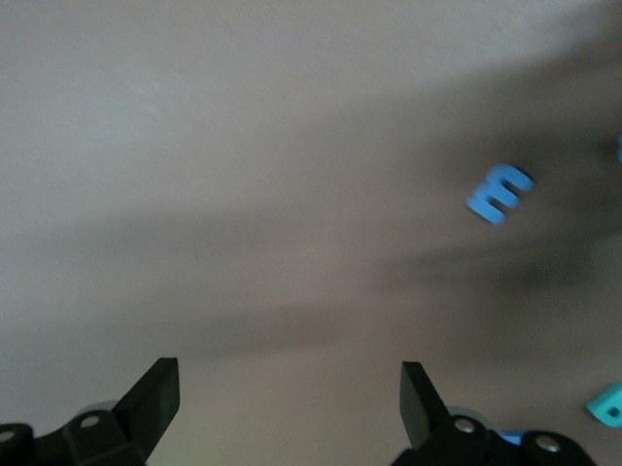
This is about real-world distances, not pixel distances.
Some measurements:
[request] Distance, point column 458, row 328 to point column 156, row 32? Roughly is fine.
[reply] 297 millimeters
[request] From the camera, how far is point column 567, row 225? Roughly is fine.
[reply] 258 millimeters
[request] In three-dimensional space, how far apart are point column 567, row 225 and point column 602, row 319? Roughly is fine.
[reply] 80 millimeters
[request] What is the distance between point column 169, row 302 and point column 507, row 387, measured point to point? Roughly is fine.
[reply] 277 millimeters
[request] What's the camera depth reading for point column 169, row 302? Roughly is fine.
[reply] 299 millimeters
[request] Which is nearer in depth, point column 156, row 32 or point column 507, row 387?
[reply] Point column 156, row 32
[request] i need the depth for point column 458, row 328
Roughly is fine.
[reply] 285 millimeters
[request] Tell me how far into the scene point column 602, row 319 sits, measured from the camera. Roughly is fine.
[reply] 275 millimeters
